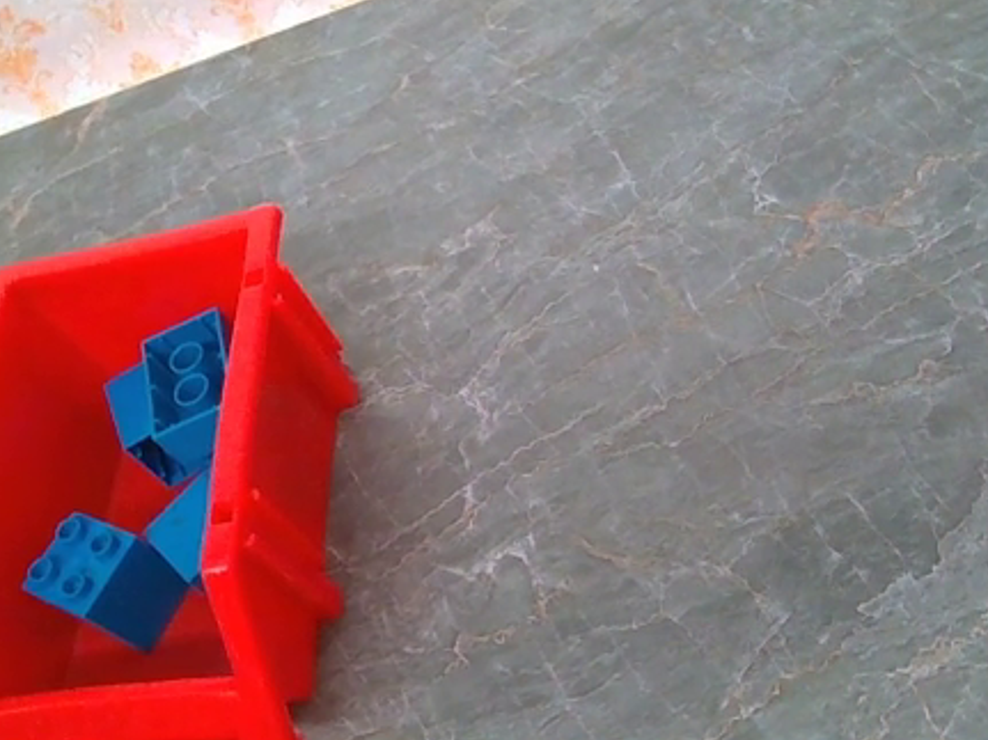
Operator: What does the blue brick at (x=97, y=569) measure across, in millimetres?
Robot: approx. 31 millimetres
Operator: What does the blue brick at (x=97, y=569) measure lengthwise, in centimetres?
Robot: approx. 4.8 centimetres
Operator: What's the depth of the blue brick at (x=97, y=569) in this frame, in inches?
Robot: approx. 11.9 inches
